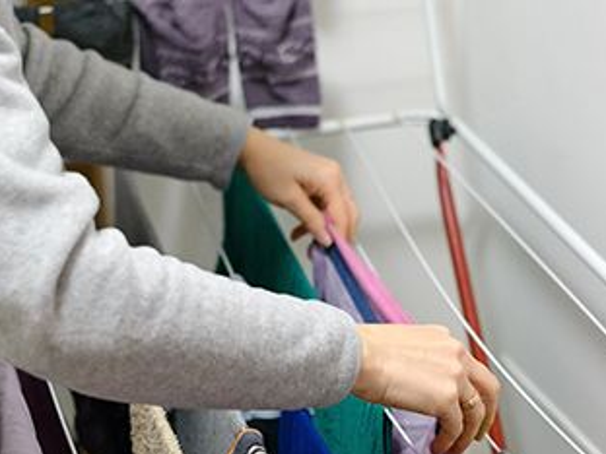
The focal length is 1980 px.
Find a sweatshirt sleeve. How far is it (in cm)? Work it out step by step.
Pixel: (129, 113)
Edges: (4, 18), (235, 162)
Size in pixels = √((235 − 4)² + (162 − 18)²) = 272 px
Actual size ≈ 24.5 cm
Distance = focal length × actual size ÷ size in pixels = 1980 × 24.5 ÷ 272 = 178.3 cm
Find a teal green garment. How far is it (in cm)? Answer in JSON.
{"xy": [286, 276], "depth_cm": 181.7}
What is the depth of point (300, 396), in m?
1.38
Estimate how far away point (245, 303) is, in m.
1.34
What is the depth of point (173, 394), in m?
1.34
